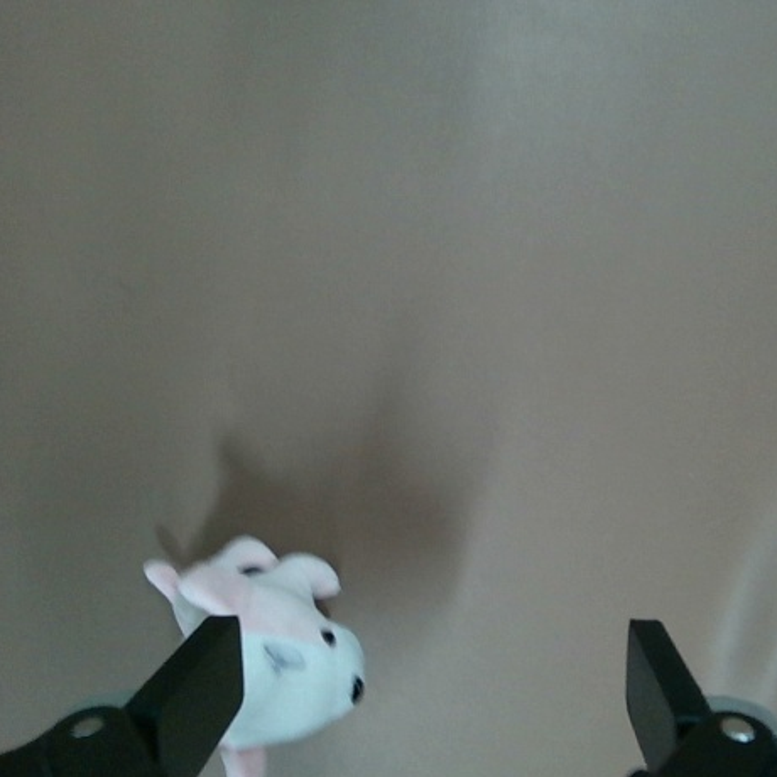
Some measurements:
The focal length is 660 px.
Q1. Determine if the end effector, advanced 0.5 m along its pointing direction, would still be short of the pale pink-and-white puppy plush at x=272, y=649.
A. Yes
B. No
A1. B

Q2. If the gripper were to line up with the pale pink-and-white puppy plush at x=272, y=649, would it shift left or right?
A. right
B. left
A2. B

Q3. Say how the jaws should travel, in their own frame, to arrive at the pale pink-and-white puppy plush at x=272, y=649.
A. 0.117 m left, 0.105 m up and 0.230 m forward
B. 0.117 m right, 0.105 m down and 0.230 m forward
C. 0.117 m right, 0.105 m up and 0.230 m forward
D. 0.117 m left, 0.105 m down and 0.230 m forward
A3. D

